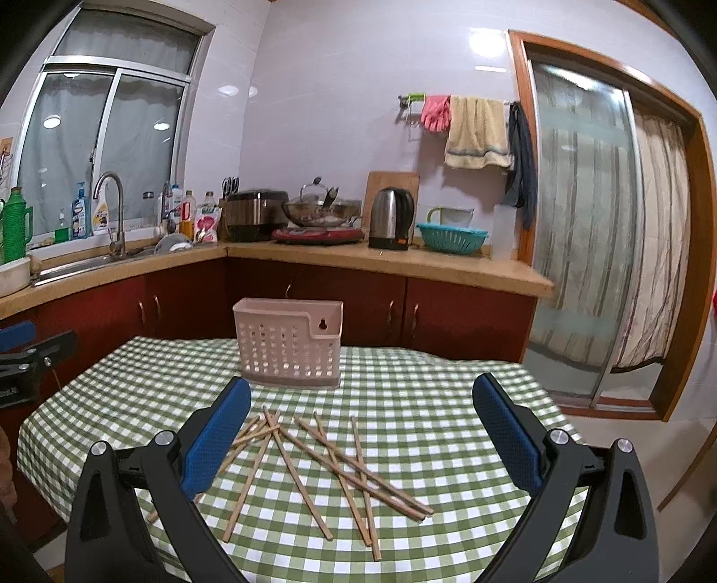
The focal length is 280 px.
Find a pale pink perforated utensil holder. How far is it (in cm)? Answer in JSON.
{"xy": [290, 341], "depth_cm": 43.5}
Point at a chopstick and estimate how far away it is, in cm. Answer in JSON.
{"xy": [349, 497], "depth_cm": 25.3}
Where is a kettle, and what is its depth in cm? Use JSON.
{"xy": [392, 211], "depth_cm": 92.1}
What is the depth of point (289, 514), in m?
0.22
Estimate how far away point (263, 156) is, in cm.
147.0
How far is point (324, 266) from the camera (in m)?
0.84
